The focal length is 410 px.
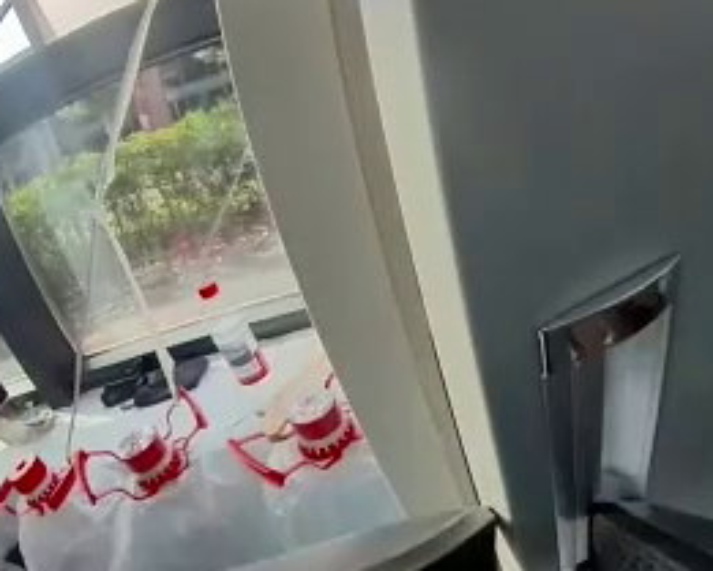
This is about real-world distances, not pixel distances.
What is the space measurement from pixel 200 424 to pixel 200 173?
1.659 feet

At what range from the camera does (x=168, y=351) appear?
1.065 metres

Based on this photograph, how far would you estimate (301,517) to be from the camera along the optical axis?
0.518m

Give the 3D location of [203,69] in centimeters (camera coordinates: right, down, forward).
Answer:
(-32.8, -42.2, 83.3)

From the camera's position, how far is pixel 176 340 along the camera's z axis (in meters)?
1.051

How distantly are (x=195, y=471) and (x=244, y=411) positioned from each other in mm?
149

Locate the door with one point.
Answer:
[662, 61]

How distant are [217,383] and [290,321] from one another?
22.4 cm

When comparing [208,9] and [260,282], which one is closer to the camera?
[208,9]

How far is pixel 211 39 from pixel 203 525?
2.744 ft

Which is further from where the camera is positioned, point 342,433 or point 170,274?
point 170,274

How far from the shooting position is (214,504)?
61.9 centimetres

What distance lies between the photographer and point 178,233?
0.989 metres

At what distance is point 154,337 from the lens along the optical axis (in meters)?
1.053

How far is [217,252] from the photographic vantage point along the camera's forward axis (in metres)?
1.003

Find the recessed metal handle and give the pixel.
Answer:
[613, 389]

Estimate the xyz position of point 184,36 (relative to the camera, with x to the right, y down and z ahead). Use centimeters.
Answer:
(-36.1, -46.6, 78.2)

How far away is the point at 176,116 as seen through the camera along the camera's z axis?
875 millimetres

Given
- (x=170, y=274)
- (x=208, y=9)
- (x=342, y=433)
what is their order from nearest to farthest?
(x=342, y=433), (x=208, y=9), (x=170, y=274)
